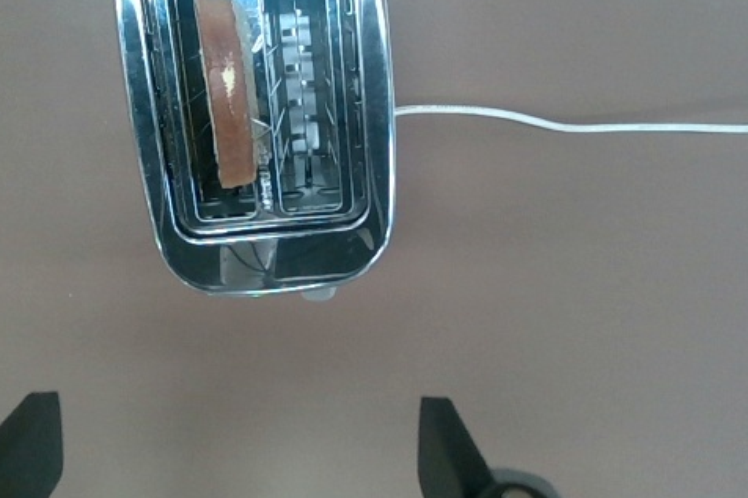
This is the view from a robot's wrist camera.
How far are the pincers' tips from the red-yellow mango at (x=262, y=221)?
I don't see a red-yellow mango.
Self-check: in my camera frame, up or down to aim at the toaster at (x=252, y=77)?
up
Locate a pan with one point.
No pan in view, so I can't say.
